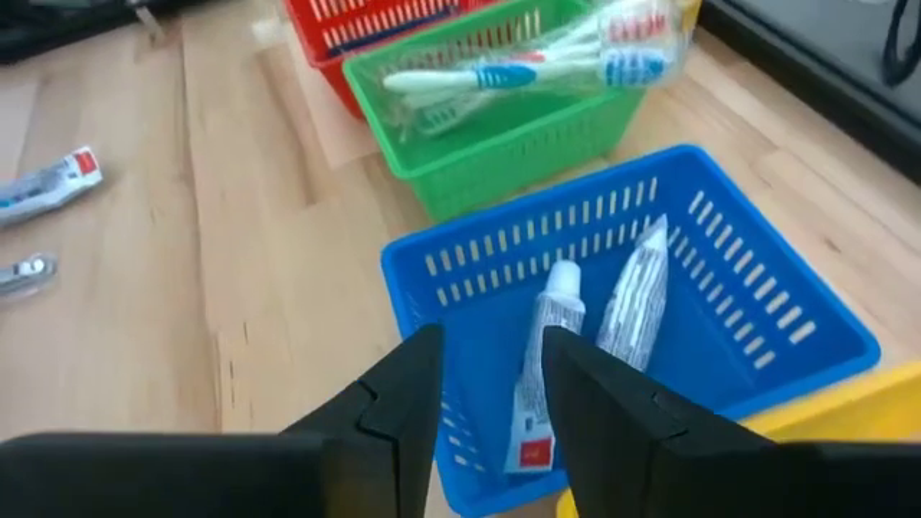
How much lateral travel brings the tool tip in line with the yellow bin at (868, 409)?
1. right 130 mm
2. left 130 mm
1.
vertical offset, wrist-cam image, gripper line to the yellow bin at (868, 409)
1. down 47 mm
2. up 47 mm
1.
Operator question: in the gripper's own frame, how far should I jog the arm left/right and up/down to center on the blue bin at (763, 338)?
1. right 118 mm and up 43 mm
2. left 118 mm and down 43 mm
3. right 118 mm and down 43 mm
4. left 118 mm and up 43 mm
3.
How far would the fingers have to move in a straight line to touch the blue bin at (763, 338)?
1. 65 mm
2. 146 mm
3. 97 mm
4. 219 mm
2.
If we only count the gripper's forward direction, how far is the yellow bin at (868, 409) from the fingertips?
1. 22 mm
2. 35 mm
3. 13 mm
2.
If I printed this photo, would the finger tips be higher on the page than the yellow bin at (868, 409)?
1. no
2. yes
2.
